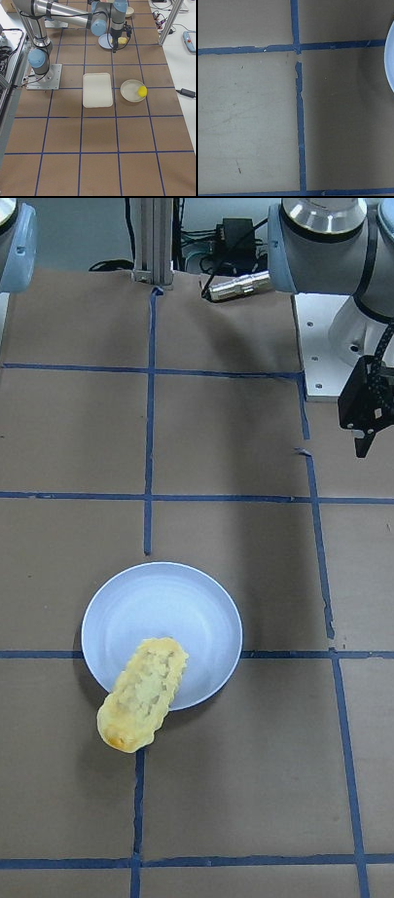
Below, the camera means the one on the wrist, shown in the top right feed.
(1) Can you tell if the surface at x=237, y=98 is more than 20 centimeters away from the camera?
Solution: Yep
(2) Can you tell if the surface at x=253, y=73 is more than 68 centimeters away from the camera?
Solution: Nope
(3) Can you tell if the surface at x=273, y=186 is more than 93 centimeters away from the camera?
Solution: Nope
(4) Can you tell if the surface at x=297, y=162 is more than 20 centimeters away from the camera?
Solution: Yep
